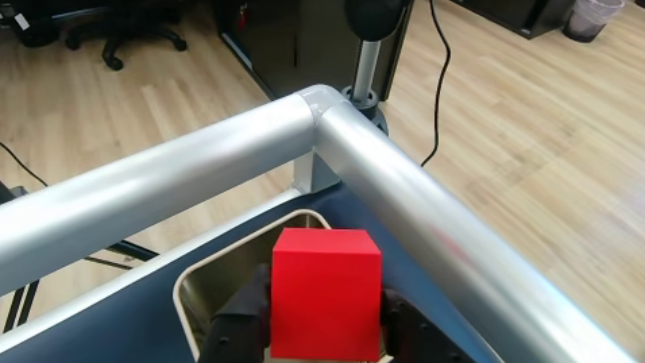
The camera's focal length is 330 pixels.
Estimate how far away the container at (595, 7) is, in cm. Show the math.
Physical span: about 16.5 cm
Edges: (574, 7), (606, 23)
Span in the image = sqrt((606 - 574)^2 + (23 - 7)^2) = 36 px
Distance from the camera = focal length * physical span / span in the image = 330 * 16.5 / 36 = 151.2 cm
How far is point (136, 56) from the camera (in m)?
1.484
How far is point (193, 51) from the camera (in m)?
1.507
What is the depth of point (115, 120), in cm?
124.7
